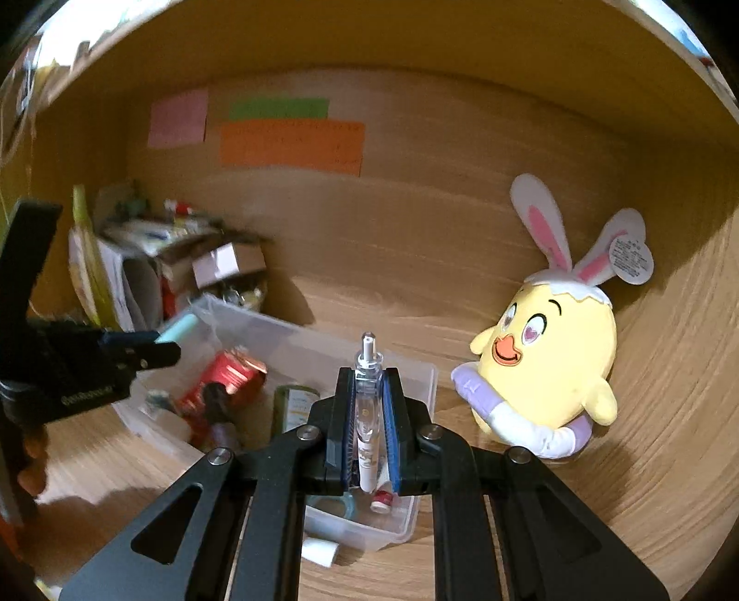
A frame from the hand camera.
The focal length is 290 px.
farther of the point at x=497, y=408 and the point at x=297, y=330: the point at x=297, y=330
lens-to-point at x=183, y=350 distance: 10.1 in
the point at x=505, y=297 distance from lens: 12.6 in
